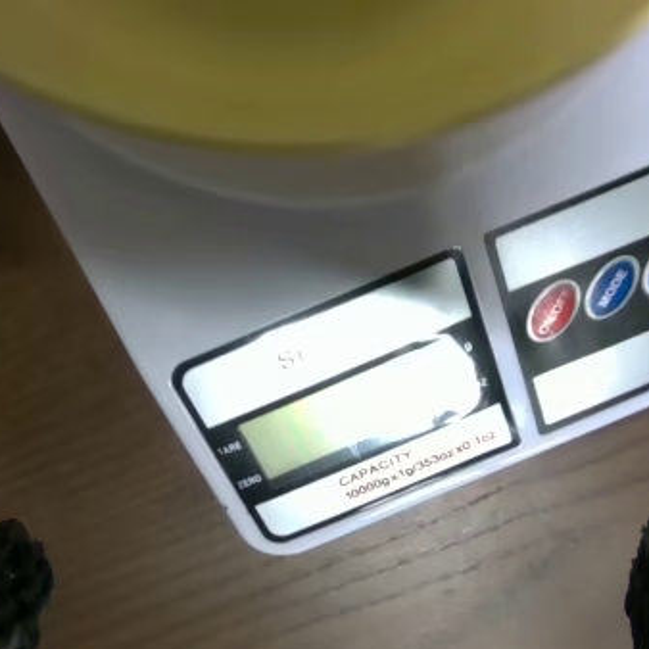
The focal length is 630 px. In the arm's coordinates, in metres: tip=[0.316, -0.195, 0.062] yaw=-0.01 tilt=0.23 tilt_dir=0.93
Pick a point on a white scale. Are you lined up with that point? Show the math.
White scale: pixel (388, 342)
Where the gripper would land: (309, 431)
Error right in the image ≈ 0.018 m
Error up in the image ≈ 0.021 m
Image right, in the arm's axes = (cos(yaw), sin(yaw)) = (cos(-0.01), sin(-0.01)) = (1.000, -0.010)
Image up, in the arm's axes = (-sin(yaw), cos(yaw)) = (0.010, 1.000)
Move = error right × image right + error up × image up = 0.018 × (1.000, -0.010) + 0.021 × (0.010, 1.000) = (0.018, 0.021) m
New position = tip + move = (0.316, -0.195) + (0.018, 0.021) = (0.334, -0.174) m
Length of the move = √(0.018² + 0.021²) = 0.028 m
Lined up (within 0.02 m)? 0.028 ≥ 0.02, so no
